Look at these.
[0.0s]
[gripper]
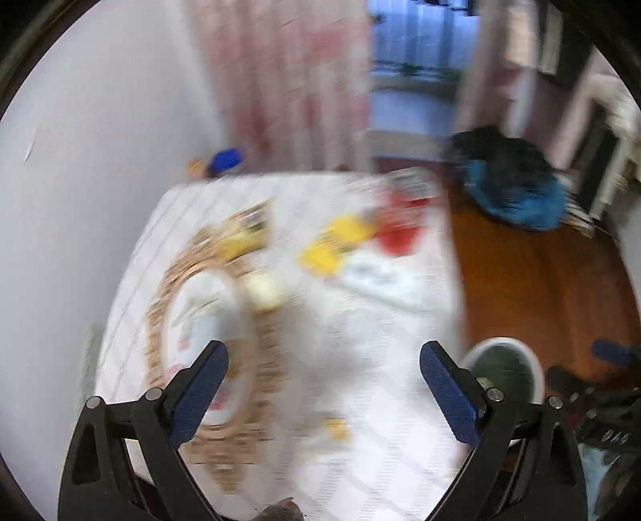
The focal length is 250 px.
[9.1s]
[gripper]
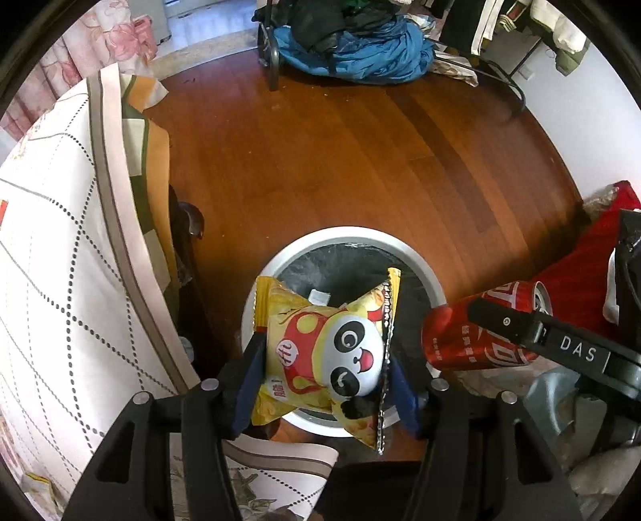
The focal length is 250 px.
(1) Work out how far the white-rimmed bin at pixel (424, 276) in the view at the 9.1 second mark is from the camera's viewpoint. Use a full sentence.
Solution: The white-rimmed bin at pixel (424, 276) in the view at the 9.1 second mark is at a depth of 29.3 cm.
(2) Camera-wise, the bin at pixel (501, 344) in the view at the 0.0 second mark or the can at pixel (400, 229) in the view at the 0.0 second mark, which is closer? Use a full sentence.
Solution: Of the bin at pixel (501, 344) in the view at the 0.0 second mark and the can at pixel (400, 229) in the view at the 0.0 second mark, the camera is closer to the can.
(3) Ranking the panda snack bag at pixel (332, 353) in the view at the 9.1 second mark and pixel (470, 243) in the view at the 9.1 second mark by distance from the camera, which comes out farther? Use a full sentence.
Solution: Between the panda snack bag at pixel (332, 353) in the view at the 9.1 second mark and pixel (470, 243) in the view at the 9.1 second mark, the greater distance from the camera belongs to pixel (470, 243) in the view at the 9.1 second mark.
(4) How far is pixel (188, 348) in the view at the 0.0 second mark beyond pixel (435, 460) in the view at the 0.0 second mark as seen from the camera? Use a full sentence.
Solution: The distance from the camera to pixel (188, 348) in the view at the 0.0 second mark exceeds that to pixel (435, 460) in the view at the 0.0 second mark by 8.3 cm.
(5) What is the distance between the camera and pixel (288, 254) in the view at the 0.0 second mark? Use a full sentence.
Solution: Relative to the camera, pixel (288, 254) in the view at the 0.0 second mark sits at a depth of 33.9 cm.
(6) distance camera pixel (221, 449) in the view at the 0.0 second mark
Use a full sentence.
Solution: The photo places pixel (221, 449) in the view at the 0.0 second mark at a depth of 21.4 cm.
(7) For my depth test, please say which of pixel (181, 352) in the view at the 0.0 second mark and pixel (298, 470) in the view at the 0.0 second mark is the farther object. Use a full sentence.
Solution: Comparing pixel (181, 352) in the view at the 0.0 second mark with pixel (298, 470) in the view at the 0.0 second mark, the object at greater depth is pixel (181, 352) in the view at the 0.0 second mark.
